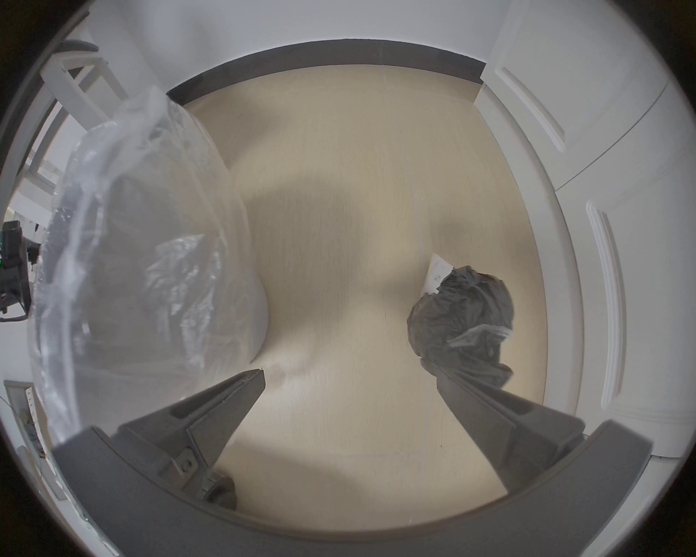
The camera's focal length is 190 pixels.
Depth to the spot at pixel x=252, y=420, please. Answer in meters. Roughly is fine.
around 0.22 meters
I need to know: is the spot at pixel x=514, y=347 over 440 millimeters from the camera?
no
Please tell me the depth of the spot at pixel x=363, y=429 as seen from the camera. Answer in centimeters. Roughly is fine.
around 22 centimeters
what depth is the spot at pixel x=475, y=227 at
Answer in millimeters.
around 277 millimeters
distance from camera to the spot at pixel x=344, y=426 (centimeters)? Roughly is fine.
around 22 centimeters
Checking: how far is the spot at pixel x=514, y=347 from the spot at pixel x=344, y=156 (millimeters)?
around 448 millimeters
